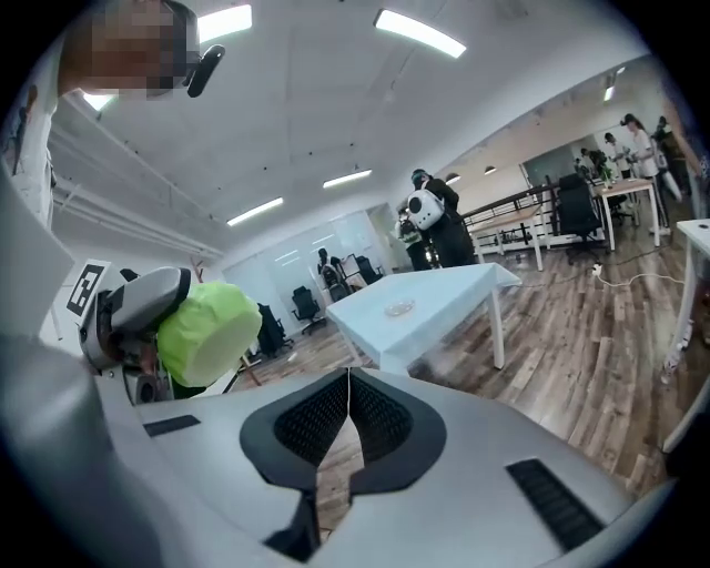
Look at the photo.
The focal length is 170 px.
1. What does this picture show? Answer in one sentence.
A fisheye view past a gripper's dark jaws shows a bright room with a wooden floor, tables, office chairs and several people.
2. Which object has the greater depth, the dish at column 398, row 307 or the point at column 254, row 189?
the point at column 254, row 189
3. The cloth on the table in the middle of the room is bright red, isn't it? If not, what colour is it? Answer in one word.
Blue
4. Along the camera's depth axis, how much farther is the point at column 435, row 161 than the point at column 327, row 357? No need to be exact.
0.9 m
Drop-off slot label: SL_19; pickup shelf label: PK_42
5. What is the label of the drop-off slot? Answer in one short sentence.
The drop-off slot is labelled SL_19.
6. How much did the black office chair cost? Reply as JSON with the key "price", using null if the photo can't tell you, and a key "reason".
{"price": null, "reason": "The photo does not show what the chair cost."}
